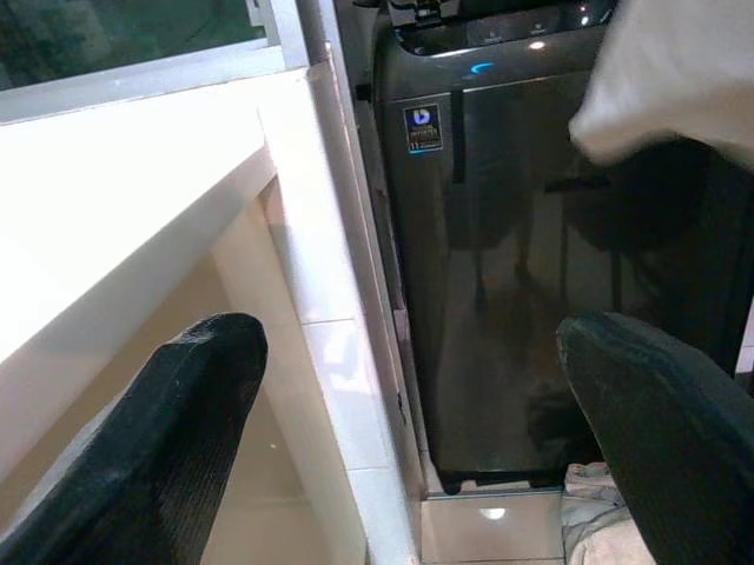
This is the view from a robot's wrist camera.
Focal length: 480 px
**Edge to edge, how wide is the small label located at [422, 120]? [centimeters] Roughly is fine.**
4cm

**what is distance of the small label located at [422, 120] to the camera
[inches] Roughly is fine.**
25in

